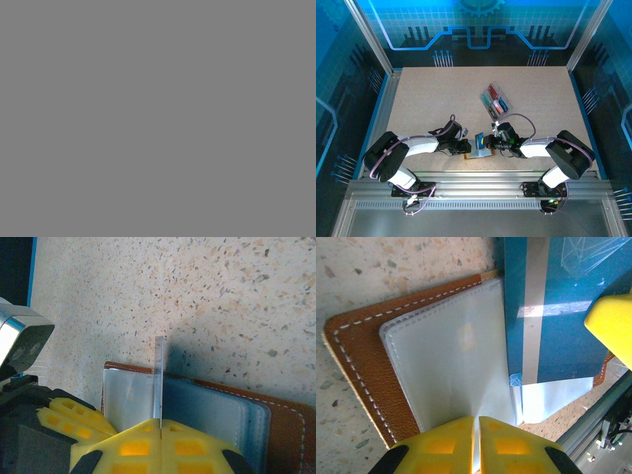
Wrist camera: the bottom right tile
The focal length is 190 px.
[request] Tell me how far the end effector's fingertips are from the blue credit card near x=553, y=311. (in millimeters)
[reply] Approx. 65 millimeters
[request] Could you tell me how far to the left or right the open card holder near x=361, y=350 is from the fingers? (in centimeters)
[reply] Left by 3.7 centimeters
